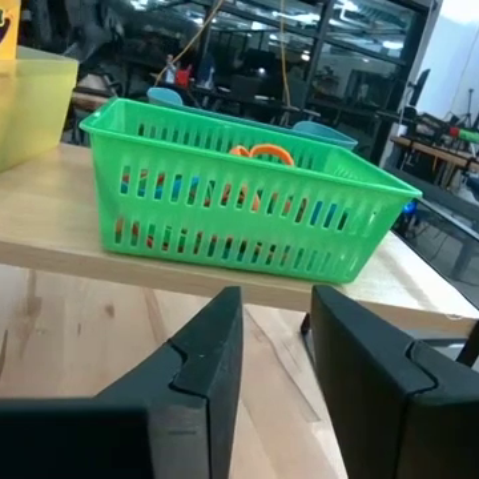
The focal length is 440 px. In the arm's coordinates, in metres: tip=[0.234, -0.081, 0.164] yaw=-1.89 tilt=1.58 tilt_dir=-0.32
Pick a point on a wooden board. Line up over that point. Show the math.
Wooden board: at (17, 221)
Spot straight below the gripper: below the picture
Gap right in the picture ~ -0.119 m
Gap up in the picture ~ 0.107 m
Picture right, in the arm's axes = (cos(yaw), sin(yaw)) = (cos(-1.89), sin(-1.89)) = (-0.314, -0.949)
Picture up, in the arm's axes = (-sin(yaw), cos(yaw)) = (0.949, -0.314)
Move = gap right * picture right + gap up * picture up = -0.119 * (-0.314, -0.949) + 0.107 * (0.949, -0.314) = (0.139, 0.079) m
New position = tip + move = (0.234, -0.081) + (0.139, 0.079) = (0.373, -0.002) m
Distance to move = sqrt(0.139**2 + 0.079**2) = 0.160 m
Already lined up (within 0.02 m)? 0.160 >= 0.02, so no
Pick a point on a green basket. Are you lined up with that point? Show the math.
Green basket: at (204, 206)
Spot straight below the gripper: below the picture
Gap right in the picture ~ -0.029 m
Gap up in the picture ~ 0.090 m
Picture right, in the arm's axes = (cos(yaw), sin(yaw)) = (cos(-1.89), sin(-1.89)) = (-0.314, -0.949)
Picture up, in the arm's axes = (-sin(yaw), cos(yaw)) = (0.949, -0.314)
Move = gap right * picture right + gap up * picture up = -0.029 * (-0.314, -0.949) + 0.090 * (0.949, -0.314) = (0.095, -0.001) m
New position = tip + move = (0.234, -0.081) + (0.095, -0.001) = (0.329, -0.082) m
Distance to move = sqrt(0.095**2 + (-0.001)**2) = 0.095 m
Lined up (within 0.02 m)? 0.095 >= 0.02, so no
